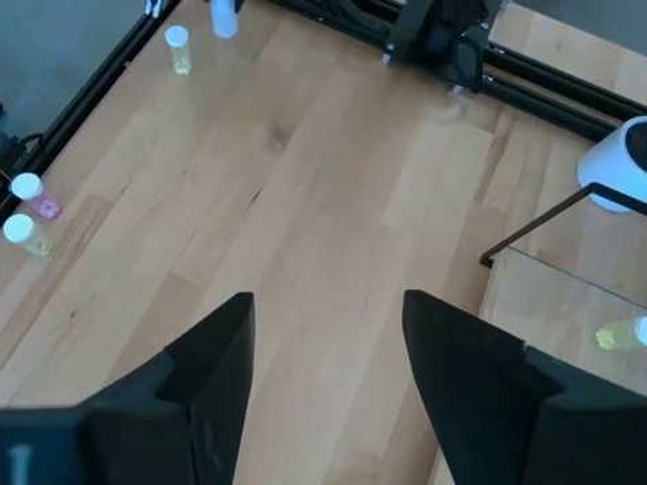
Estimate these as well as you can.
the spot at pixel (463, 380) range from camera = 8 centimeters
straight-line distance the spot at pixel (554, 317) to the spot at pixel (506, 147) = 24 centimeters
more distant of the spot at pixel (24, 283) / the spot at pixel (78, 131) = the spot at pixel (78, 131)
viewer distance to the spot at pixel (368, 349) = 47 centimeters
distance the spot at pixel (463, 380) to the spot at pixel (368, 349) = 40 centimeters
